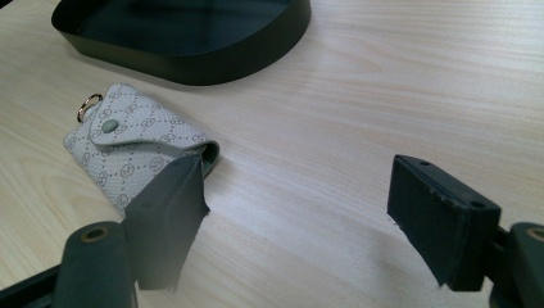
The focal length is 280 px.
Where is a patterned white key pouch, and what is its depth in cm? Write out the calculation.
Position in the image: (131, 136)
Endpoints: (95, 181), (175, 115)
Apparent span = √((175 − 95)² + (181 − 115)²) = 104 px
Real span ≈ 6.1 cm
Depth = focal length × real span ÷ apparent span = 280 × 6.1 ÷ 104 = 16.4 cm
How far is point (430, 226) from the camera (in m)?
0.076
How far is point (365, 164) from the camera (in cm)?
15.0
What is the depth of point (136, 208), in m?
0.065
